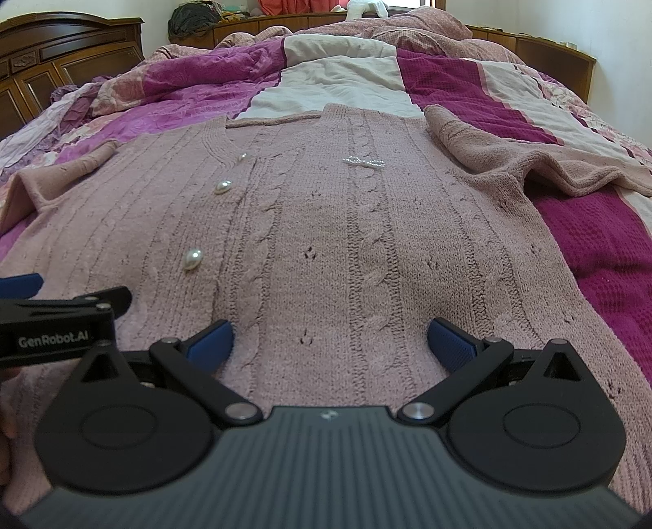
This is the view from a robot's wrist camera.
Depth to the spot at (x=219, y=22), please. (Unit: cm) Tell me briefly. Maybe 175.8 centimetres.
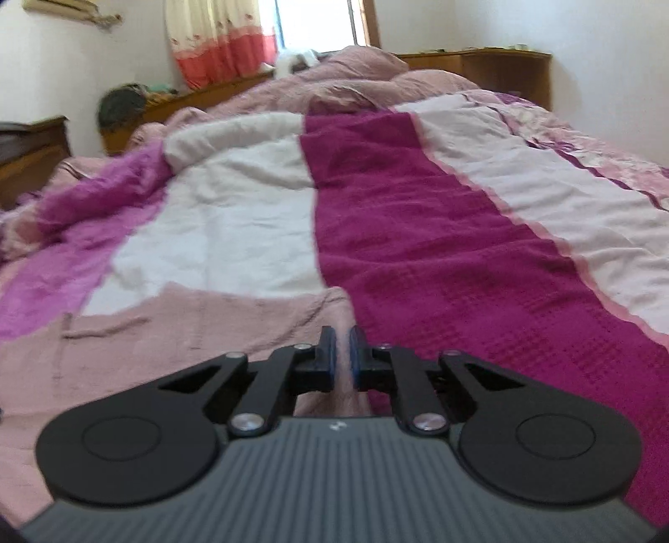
Depth to the spot at (x=224, y=265), please. (Unit: cm) Tell me briefly. Maybe 26.8 centimetres.
